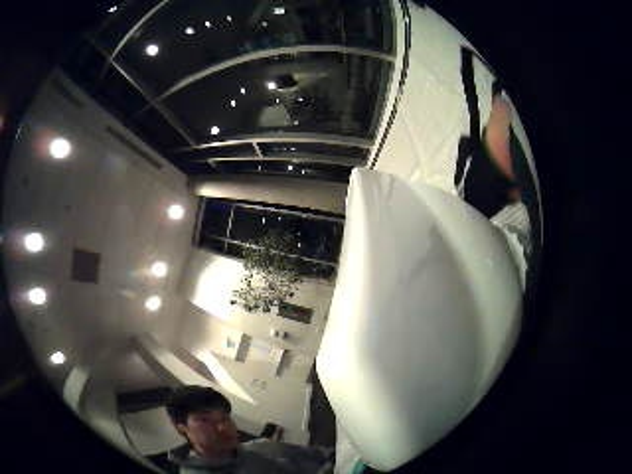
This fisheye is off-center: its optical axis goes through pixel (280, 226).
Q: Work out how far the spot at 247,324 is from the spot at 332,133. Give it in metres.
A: 3.902 metres
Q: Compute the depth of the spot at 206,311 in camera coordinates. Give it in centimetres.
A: 329.6 centimetres
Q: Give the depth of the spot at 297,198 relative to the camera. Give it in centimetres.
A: 270.1 centimetres
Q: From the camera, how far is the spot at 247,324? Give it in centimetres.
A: 289.6 centimetres
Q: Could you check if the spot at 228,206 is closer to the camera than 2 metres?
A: no
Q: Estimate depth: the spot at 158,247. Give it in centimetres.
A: 287.9 centimetres
